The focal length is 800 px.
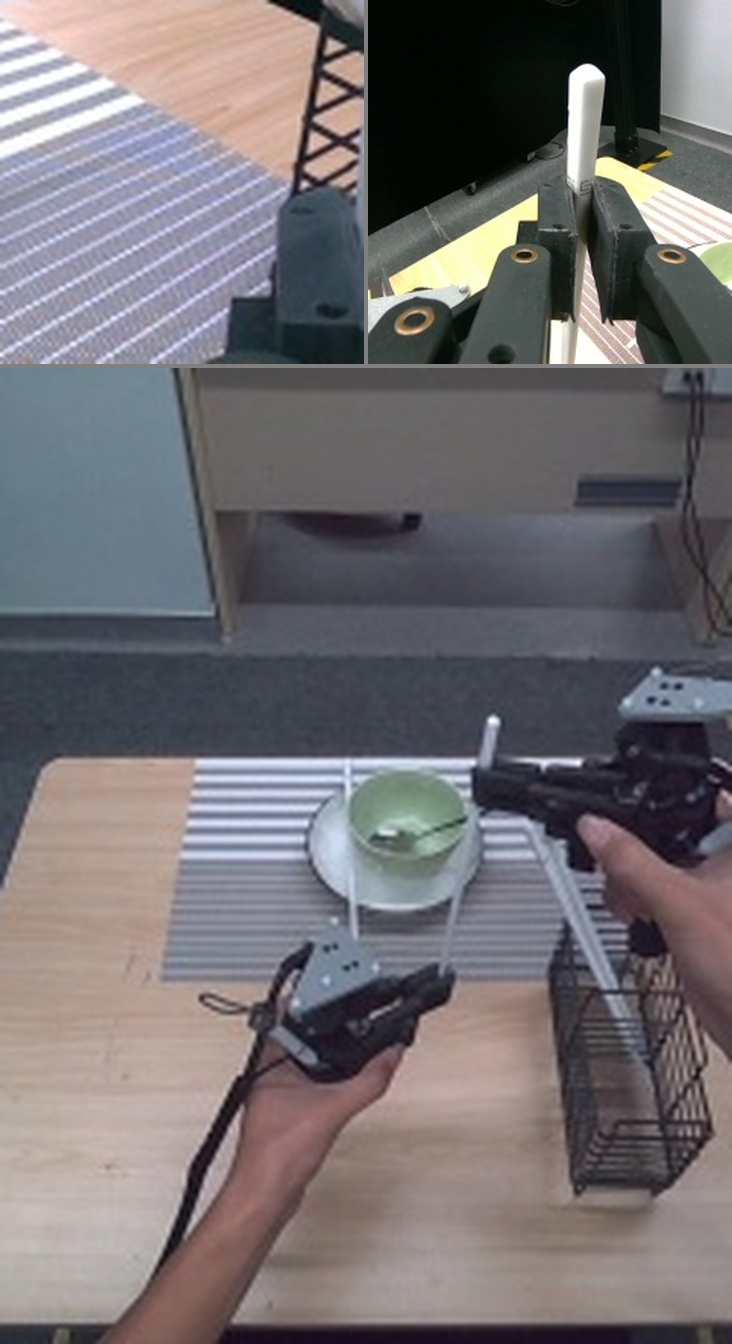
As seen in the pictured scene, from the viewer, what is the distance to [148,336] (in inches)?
11.55

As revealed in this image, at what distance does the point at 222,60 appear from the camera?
486 millimetres

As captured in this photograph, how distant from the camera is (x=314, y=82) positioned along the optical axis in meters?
0.242

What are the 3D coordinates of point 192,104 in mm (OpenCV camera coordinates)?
(8, -42, 439)

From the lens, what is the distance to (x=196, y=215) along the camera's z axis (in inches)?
14.05

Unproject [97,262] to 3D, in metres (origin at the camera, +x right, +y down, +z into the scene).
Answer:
(-0.033, 0.033, 0.326)

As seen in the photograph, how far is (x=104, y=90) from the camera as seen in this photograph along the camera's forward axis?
17.43 inches

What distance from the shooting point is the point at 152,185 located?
37.2 cm

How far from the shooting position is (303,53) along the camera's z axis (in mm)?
501

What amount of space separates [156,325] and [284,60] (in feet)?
0.800

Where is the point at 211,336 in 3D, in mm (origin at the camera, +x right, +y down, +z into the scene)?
(12, 57, 294)

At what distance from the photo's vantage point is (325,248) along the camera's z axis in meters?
0.090

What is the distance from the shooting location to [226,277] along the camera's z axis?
12.69 inches
